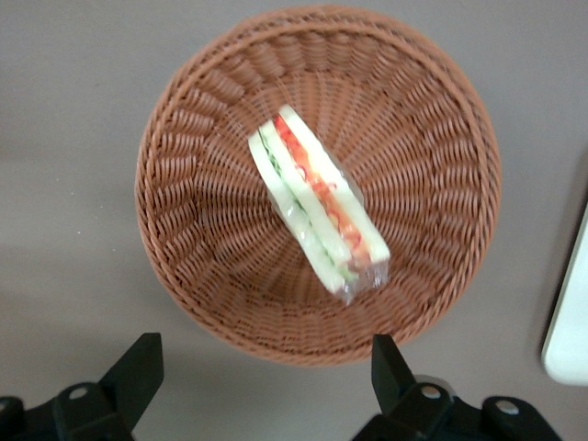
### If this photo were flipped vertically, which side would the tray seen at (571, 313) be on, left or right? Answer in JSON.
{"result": "right"}

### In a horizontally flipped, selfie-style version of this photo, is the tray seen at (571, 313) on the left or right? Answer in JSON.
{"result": "left"}

